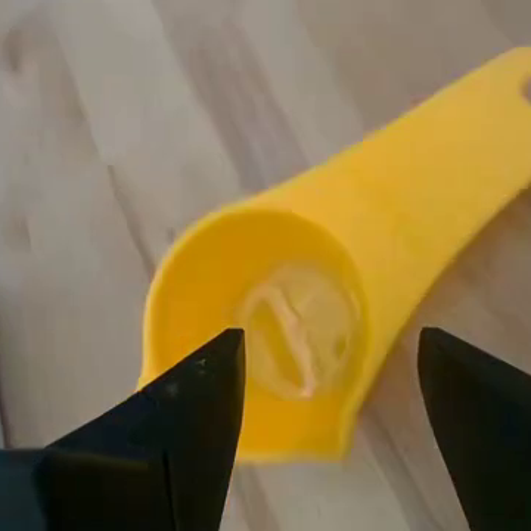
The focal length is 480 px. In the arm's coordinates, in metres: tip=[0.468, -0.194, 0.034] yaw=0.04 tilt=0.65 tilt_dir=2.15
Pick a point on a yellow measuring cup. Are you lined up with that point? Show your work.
Yellow measuring cup: pixel (307, 280)
Where the gripper would land if it went straight down: (356, 355)
Gap right in the image ≈ -0.014 m
Gap up in the image ≈ 0.021 m
Image right, in the arm's axes = (cos(yaw), sin(yaw)) = (cos(0.04), sin(0.04)) = (0.999, 0.040)
Image up, in the arm's axes = (-sin(yaw), cos(yaw)) = (-0.040, 0.999)
Move = gap right * image right + gap up * image up = -0.014 * (0.999, 0.040) + 0.021 * (-0.040, 0.999) = (-0.015, 0.020) m
Target = tip + move = (0.468, -0.194) + (-0.015, 0.020) = (0.453, -0.174) m
Distance to move = sqrt((-0.015)^2 + 0.020^2) = 0.025 m
Lined up (within 0.02 m)? 0.025 >= 0.02, so no
